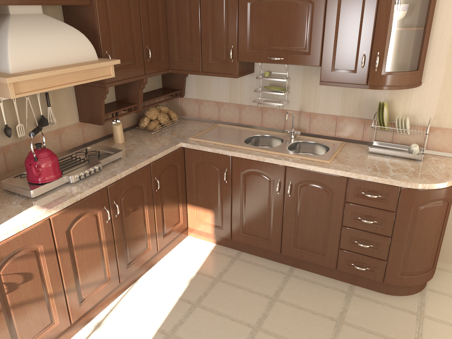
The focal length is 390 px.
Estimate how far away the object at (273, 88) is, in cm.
299.3
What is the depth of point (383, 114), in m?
2.631
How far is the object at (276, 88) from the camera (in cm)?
299.3
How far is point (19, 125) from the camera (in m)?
2.330
